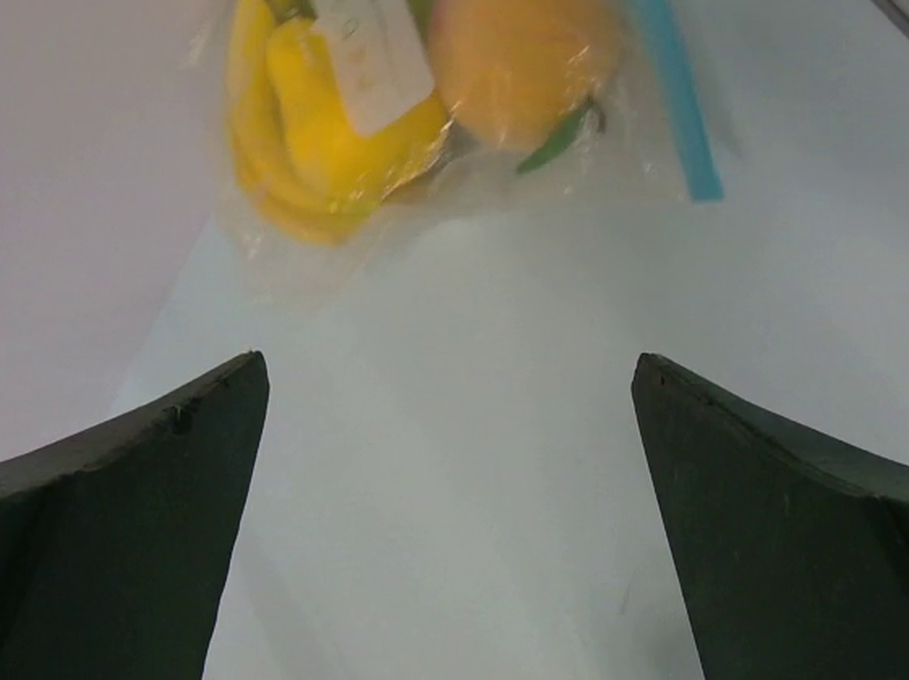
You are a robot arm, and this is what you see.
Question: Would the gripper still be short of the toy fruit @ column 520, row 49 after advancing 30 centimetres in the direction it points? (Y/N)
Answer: N

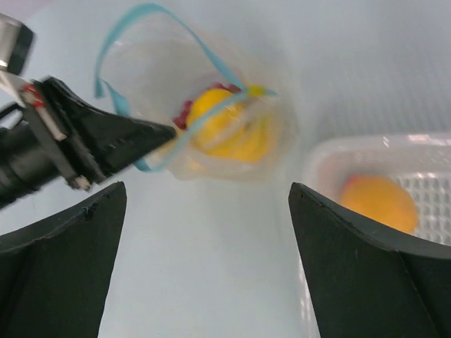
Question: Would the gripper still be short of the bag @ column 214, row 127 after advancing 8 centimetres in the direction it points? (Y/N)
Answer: Y

